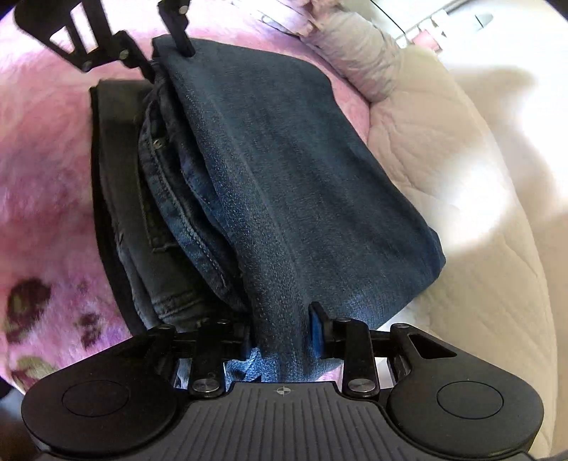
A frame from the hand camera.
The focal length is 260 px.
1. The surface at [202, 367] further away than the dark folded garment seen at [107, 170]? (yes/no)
no
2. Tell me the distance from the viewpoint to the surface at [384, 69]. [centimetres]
The range from the camera to the surface at [384, 69] is 59.3cm.
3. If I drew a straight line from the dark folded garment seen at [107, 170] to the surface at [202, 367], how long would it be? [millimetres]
Measured point to point, the dark folded garment seen at [107, 170] and the surface at [202, 367] are 191mm apart.
